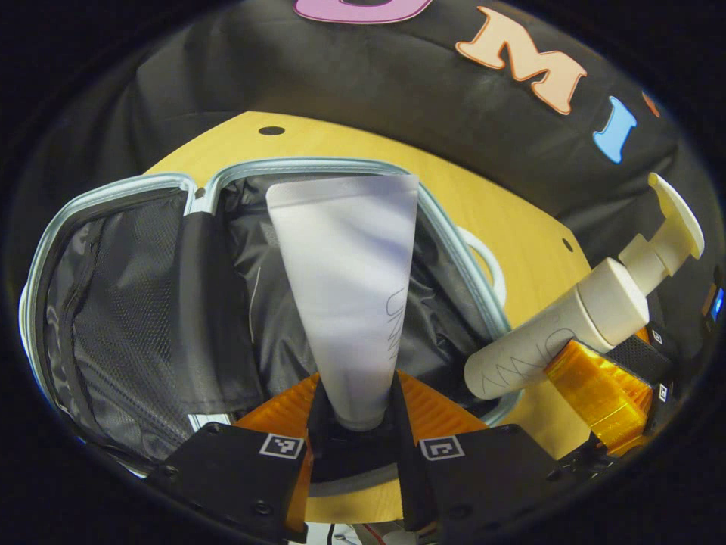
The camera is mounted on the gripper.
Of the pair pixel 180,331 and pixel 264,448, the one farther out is pixel 180,331.
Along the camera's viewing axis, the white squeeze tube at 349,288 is 7.2 cm out.
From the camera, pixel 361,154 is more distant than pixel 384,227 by 36.0 cm.
